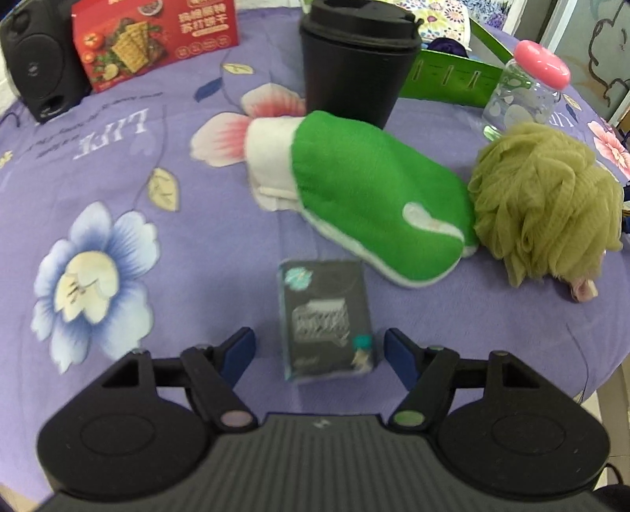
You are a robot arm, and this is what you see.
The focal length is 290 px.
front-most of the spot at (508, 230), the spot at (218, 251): The spot at (508, 230).
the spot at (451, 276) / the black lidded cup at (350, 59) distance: 0.15 m.
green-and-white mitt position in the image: (365, 189)
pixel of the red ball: Not in this picture.
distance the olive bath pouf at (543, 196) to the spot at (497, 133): 0.19 m.
